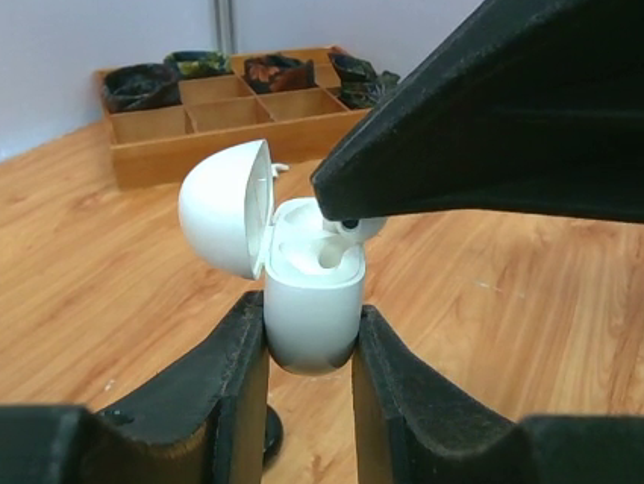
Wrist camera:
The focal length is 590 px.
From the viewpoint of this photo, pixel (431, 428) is 2.8 inches away.
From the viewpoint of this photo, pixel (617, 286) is 18.7 inches away.
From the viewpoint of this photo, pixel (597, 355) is 16.1 inches away.
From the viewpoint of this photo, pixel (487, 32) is 3.2 inches away.
